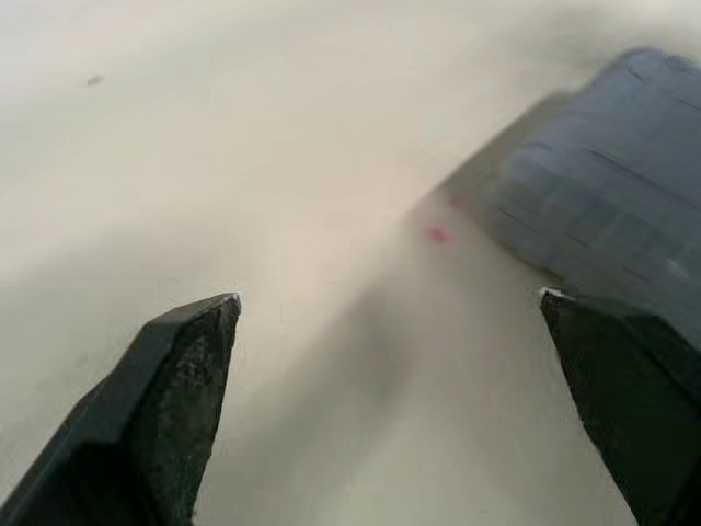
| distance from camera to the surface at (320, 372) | 148 mm. |
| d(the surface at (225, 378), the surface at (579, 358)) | 72 mm. |
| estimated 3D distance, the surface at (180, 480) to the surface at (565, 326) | 79 mm. |
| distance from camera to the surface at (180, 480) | 65 mm. |
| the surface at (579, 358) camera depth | 85 mm. |
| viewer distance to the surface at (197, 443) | 72 mm. |
